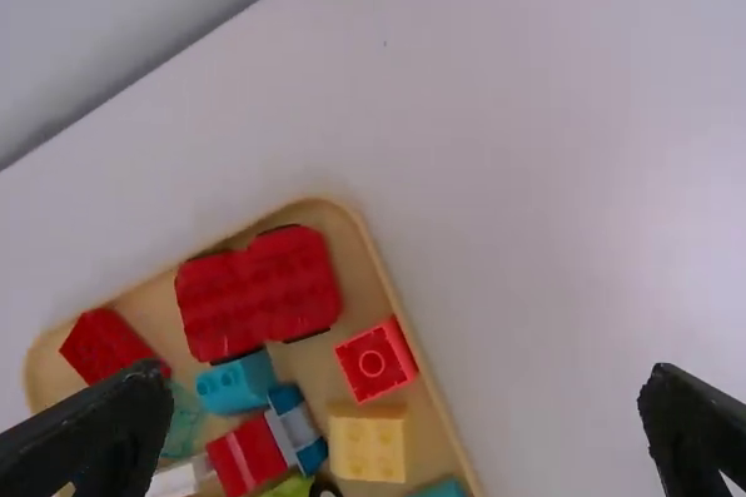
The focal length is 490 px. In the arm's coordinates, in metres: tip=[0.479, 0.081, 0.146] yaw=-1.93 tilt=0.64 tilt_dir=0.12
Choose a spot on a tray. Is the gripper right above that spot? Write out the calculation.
Tray: pixel (436, 455)
Going straight down, the gripper lands at: (508, 308)
Offset right in the image ≈ -0.040 m
Offset up in the image ≈ -0.077 m
Image right, in the arm's axes = (cos(yaw), sin(yaw)) = (cos(-1.93), sin(-1.93)) = (-0.352, -0.936)
Image up, in the arm's axes = (-sin(yaw), cos(yaw)) = (0.936, -0.352)
Move = offset right · image right + offset up · image up = -0.040 · (-0.352, -0.936) + (-0.077) · (0.936, -0.352) = (-0.058, 0.065) m
Goal = tip + move = (0.479, 0.081) + (-0.058, 0.065) = (0.421, 0.146) m
Length of the move = √((-0.058)² + 0.065²) = 0.087 m
Lined up (within 0.02 m)? 0.087 ≥ 0.02, so no
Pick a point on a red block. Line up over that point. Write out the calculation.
Red block: pixel (103, 344)
Going straight down, the gripper lands at: (508, 308)
Offset right in the image ≈ -0.239 m
Offset up in the image ≈ -0.024 m
Image right, in the arm's axes = (cos(yaw), sin(yaw)) = (cos(-1.93), sin(-1.93)) = (-0.352, -0.936)
Image up, in the arm's axes = (-sin(yaw), cos(yaw)) = (0.936, -0.352)
Move = offset right · image right + offset up · image up = -0.239 · (-0.352, -0.936) + (-0.024) · (0.936, -0.352) = (0.062, 0.232) m
Goal = tip + move = (0.479, 0.081) + (0.062, 0.232) = (0.541, 0.313) m
Length of the move = √(0.062² + 0.232²) = 0.240 m
Lined up before moving (within 0.02 m)? 0.240 ≥ 0.02, so no
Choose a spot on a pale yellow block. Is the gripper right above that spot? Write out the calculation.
Pale yellow block: pixel (367, 433)
Going straight down, the gripper lands at: (508, 308)
Offset right in the image ≈ -0.070 m
Offset up in the image ≈ -0.063 m
Image right, in the arm's axes = (cos(yaw), sin(yaw)) = (cos(-1.93), sin(-1.93)) = (-0.352, -0.936)
Image up, in the arm's axes = (-sin(yaw), cos(yaw)) = (0.936, -0.352)
Move = offset right · image right + offset up · image up = -0.070 · (-0.352, -0.936) + (-0.063) · (0.936, -0.352) = (-0.034, 0.088) m
Goal = tip + move = (0.479, 0.081) + (-0.034, 0.088) = (0.445, 0.169) m
Length of the move = √((-0.034)² + 0.088²) = 0.094 m
Lined up (within 0.02 m)? 0.094 ≥ 0.02, so no
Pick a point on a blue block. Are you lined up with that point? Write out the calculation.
Blue block: pixel (235, 386)
Going straight down, the gripper lands at: (508, 308)
Offset right in the image ≈ -0.141 m
Offset up in the image ≈ -0.040 m
Image right, in the arm's axes = (cos(yaw), sin(yaw)) = (cos(-1.93), sin(-1.93)) = (-0.352, -0.936)
Image up, in the arm's axes = (-sin(yaw), cos(yaw)) = (0.936, -0.352)
Move = offset right · image right + offset up · image up = -0.141 · (-0.352, -0.936) + (-0.040) · (0.936, -0.352) = (0.012, 0.146) m
Goal = tip + move = (0.479, 0.081) + (0.012, 0.146) = (0.491, 0.227) m
Length of the move = √(0.012² + 0.146²) = 0.146 m
Lined up (within 0.02 m)? 0.146 ≥ 0.02, so no
